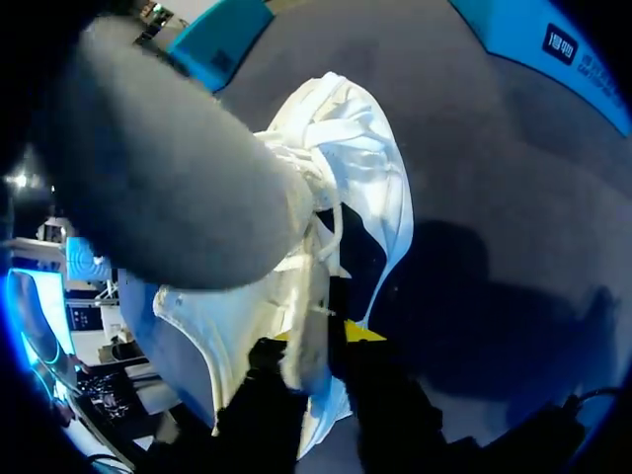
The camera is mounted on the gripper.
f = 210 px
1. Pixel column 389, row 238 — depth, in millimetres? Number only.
143
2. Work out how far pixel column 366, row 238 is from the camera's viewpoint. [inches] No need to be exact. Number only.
6
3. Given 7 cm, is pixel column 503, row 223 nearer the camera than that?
no
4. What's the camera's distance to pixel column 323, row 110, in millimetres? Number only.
116
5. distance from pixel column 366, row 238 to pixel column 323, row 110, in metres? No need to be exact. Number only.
0.10
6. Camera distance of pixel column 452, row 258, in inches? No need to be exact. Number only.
5
